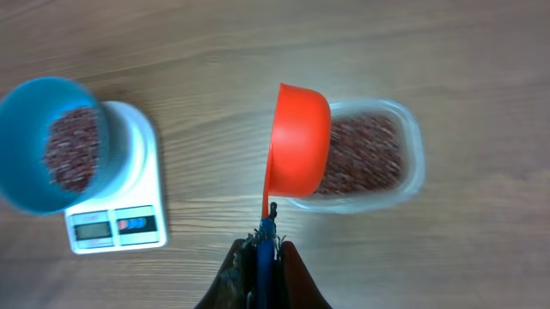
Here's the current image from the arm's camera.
Guess how far point (177,154) is from the lens. Answer in cm. Tell me briefly. 41.6 cm.
is point (334,220) closer than 70 cm to the camera
Return a boolean. true
From this vantage point, how far off is point (51,145) in cm? Tell me briefly. Close to 39.4 cm.
I'd like the distance from the camera to point (183,90). Answer in cm. Tell me briefly. Roughly 42.0 cm from the viewpoint.
What is the distance between point (51,145) and point (177,154), measured point to point in cm? Answer in a sentence. It's about 17.5 cm.
